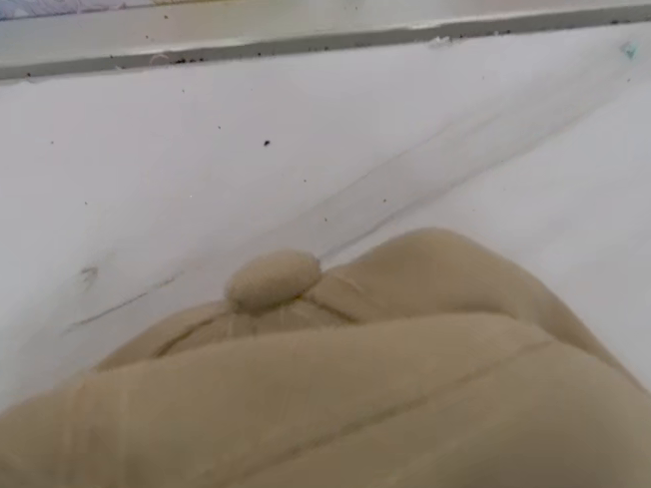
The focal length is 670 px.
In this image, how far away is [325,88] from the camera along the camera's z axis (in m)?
0.244

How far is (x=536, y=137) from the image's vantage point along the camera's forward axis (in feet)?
0.760

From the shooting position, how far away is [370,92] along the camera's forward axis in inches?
9.56

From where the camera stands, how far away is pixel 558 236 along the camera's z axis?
217 mm

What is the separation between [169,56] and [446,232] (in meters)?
0.133

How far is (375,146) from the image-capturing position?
234mm

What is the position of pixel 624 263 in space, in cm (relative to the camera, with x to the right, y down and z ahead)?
(9.4, 0.5, 21.2)

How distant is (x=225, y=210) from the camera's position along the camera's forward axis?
227 millimetres

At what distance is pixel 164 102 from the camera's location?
246mm

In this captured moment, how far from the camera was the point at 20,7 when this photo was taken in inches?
11.21

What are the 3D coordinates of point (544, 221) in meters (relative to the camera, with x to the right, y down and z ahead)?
(0.071, -0.008, 0.220)

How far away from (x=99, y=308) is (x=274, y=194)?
0.219 feet

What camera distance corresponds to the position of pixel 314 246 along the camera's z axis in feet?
0.722

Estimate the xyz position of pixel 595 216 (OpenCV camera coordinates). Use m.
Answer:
(0.088, -0.009, 0.219)
